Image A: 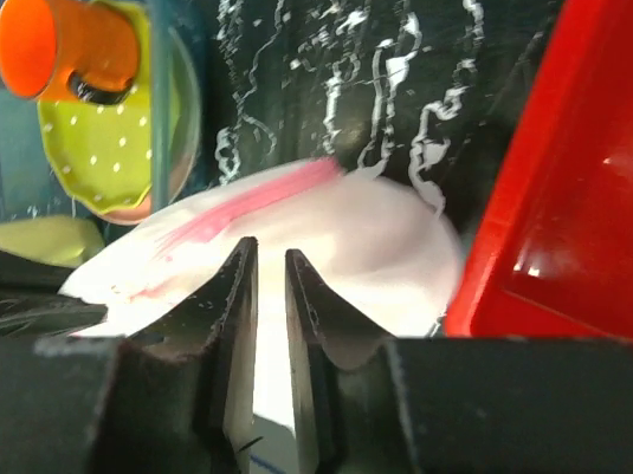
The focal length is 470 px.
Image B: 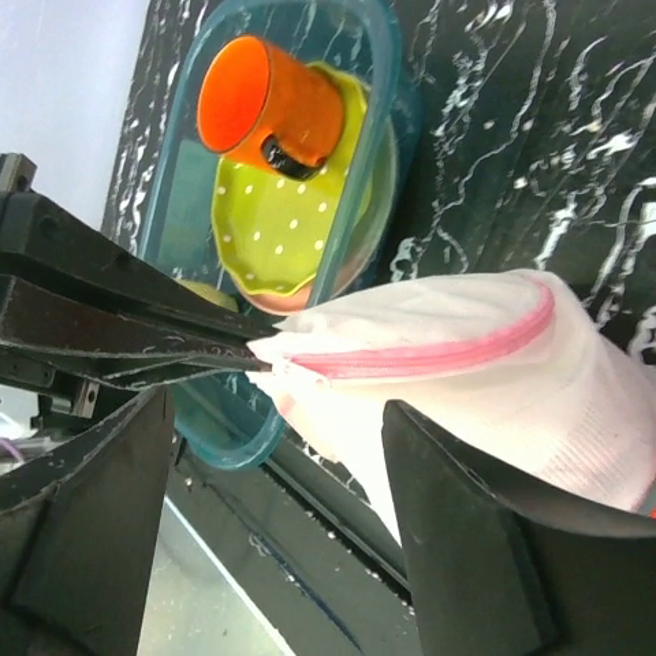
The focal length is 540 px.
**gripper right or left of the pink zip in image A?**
right

